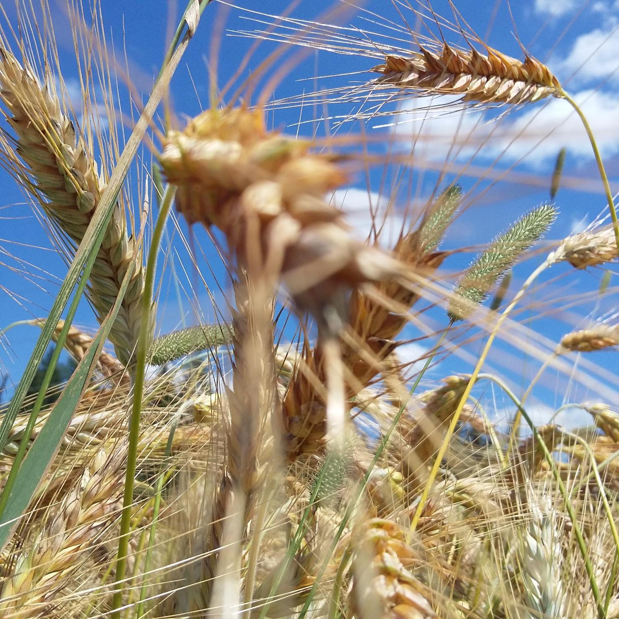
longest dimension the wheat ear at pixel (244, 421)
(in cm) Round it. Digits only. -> 9
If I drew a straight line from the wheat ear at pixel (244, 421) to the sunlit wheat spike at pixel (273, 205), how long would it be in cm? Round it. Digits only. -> 8
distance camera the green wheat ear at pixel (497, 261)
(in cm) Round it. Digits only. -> 23
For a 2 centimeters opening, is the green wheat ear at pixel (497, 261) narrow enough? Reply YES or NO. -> YES
